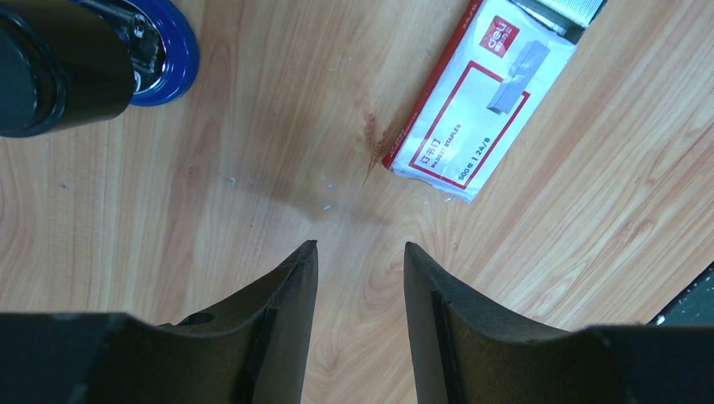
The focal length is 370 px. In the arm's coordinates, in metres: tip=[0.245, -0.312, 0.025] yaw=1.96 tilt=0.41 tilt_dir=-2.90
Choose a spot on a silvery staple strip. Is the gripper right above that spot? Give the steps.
Silvery staple strip: pixel (531, 56)
Going straight down, the gripper lands at: (357, 227)
Gap right in the image ≈ 0.057 m
Gap up in the image ≈ 0.074 m
Image right, in the arm's axes = (cos(yaw), sin(yaw)) = (cos(1.96), sin(1.96)) = (-0.379, 0.925)
Image up, in the arm's axes = (-sin(yaw), cos(yaw)) = (-0.925, -0.379)
Move = gap right × image right + gap up × image up = 0.057 × (-0.379, 0.925) + 0.074 × (-0.925, -0.379) = (-0.090, 0.025) m
Goal = tip + move = (0.245, -0.312) + (-0.090, 0.025) = (0.155, -0.287) m
Distance to move = √((-0.090)² + 0.025²) = 0.093 m
Lined up (within 0.02 m)? 0.093 ≥ 0.02, so no
